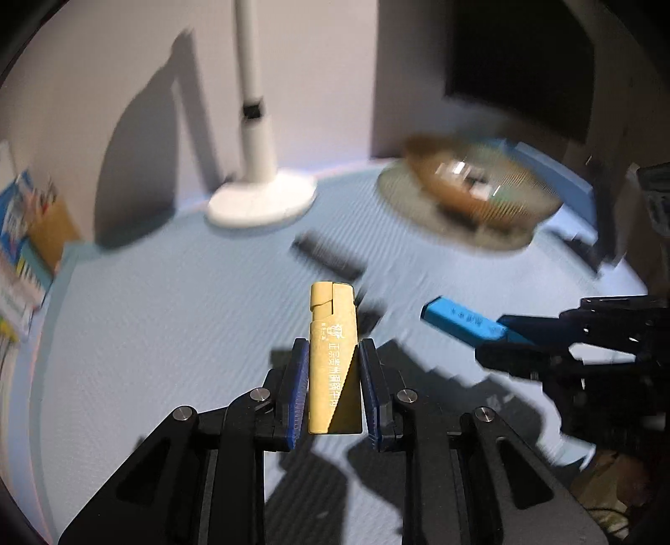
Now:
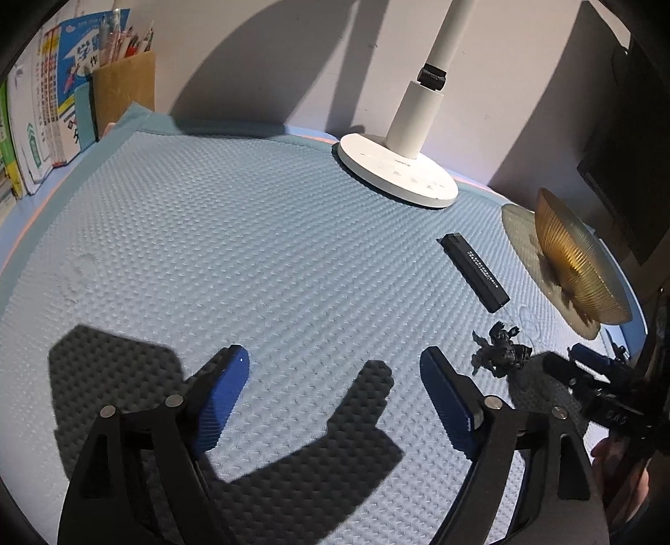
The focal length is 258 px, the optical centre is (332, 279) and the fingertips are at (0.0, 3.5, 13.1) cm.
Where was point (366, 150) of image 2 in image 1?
[227, 199]
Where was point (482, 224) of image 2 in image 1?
[348, 206]
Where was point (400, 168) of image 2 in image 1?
[257, 199]
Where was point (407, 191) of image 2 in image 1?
[265, 216]
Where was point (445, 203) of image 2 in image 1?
[300, 208]
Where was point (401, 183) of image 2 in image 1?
[259, 211]
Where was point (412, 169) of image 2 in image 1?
[269, 193]
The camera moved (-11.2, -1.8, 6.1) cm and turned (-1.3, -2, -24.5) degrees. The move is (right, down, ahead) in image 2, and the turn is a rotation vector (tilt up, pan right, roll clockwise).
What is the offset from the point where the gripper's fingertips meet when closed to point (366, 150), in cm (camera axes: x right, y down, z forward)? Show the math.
Match in image 1: (227, 199)
Lens distortion: too large to triangulate
Estimated depth ≈ 27.1 cm
Right of the camera ≈ 4.0 cm
Down from the camera ≈ -15.1 cm
Offset = (right, down, depth) - fingertips = (4.0, -15.1, 27.1) - (0.0, 3.5, 13.1) = (4.0, -18.6, 14.0) cm
Would the fingertips close on that exact spot? no
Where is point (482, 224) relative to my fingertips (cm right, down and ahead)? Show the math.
Match in image 1: (348, 206)
Lens distortion: too large to triangulate
Estimated depth ≈ 27.7 cm
Right of the camera ≈ 18.8 cm
Down from the camera ≈ -7.0 cm
Offset = (right, down, depth) - fingertips = (18.8, -7.0, 27.7) - (0.0, 3.5, 13.1) = (18.8, -10.5, 14.6) cm
Would the fingertips close on that exact spot? no
